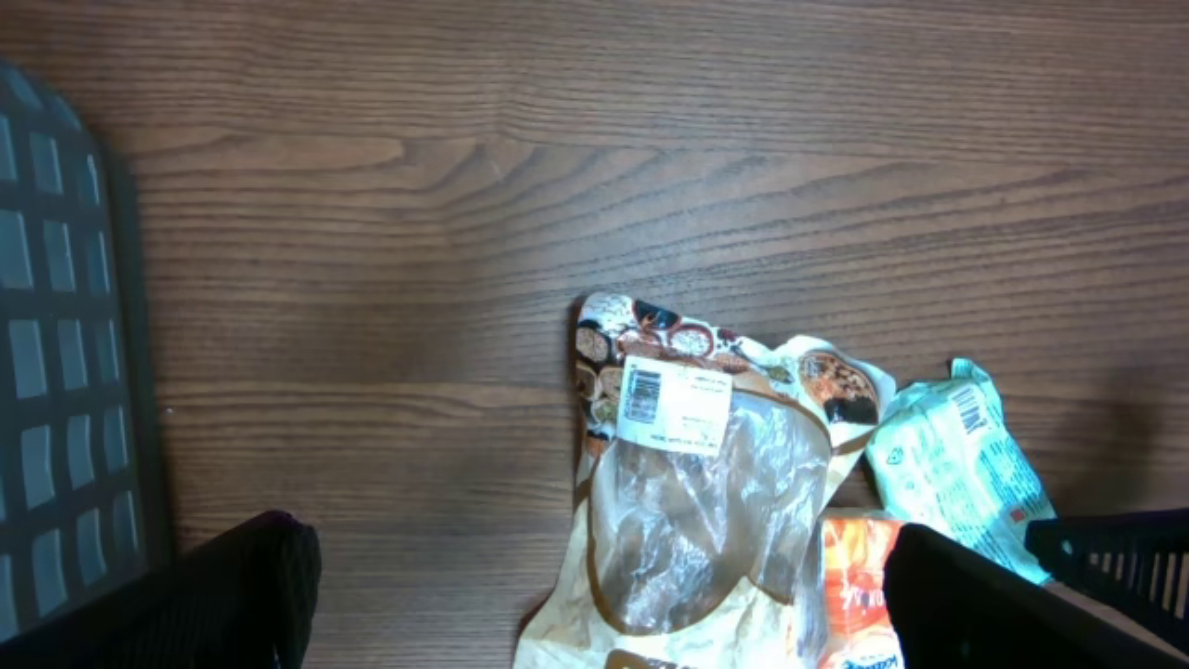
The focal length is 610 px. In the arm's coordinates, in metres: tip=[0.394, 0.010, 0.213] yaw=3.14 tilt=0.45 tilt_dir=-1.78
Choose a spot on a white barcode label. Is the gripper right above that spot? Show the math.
White barcode label: pixel (675, 396)
Where the gripper would land: (553, 395)
Error right in the picture ≈ 0.053 m
Error up in the picture ≈ 0.004 m
Picture right, in the arm's axes = (cos(yaw), sin(yaw)) = (cos(3.14), sin(3.14)) = (-1.000, 0.002)
Picture up, in the arm's axes = (-sin(yaw), cos(yaw)) = (-0.002, -1.000)
Move = error right × picture right + error up × picture up = 0.053 × (-1.000, 0.002) + 0.004 × (-0.002, -1.000) = (-0.053, -0.004) m
New position = tip + move = (0.394, 0.010) + (-0.053, -0.004) = (0.341, 0.006) m
Length of the move = √((-0.053)² + (-0.004)²) = 0.053 m
Lined up (within 0.02 m)? 0.053 ≥ 0.02, so no
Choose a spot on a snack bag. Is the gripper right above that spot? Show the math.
Snack bag: pixel (725, 419)
Where the gripper would land: (553, 395)
Error right in the picture ≈ 0.075 m
Error up in the picture ≈ -0.006 m
Picture right, in the arm's axes = (cos(yaw), sin(yaw)) = (cos(3.14), sin(3.14)) = (-1.000, 0.002)
Picture up, in the arm's axes = (-sin(yaw), cos(yaw)) = (-0.002, -1.000)
Move = error right × picture right + error up × picture up = 0.075 × (-1.000, 0.002) + (-0.006) × (-0.002, -1.000) = (-0.075, 0.006) m
New position = tip + move = (0.394, 0.010) + (-0.075, 0.006) = (0.319, 0.016) m
Length of the move = √((-0.075)² + 0.006²) = 0.075 m
Lined up (within 0.02 m)? 0.075 ≥ 0.02, so no
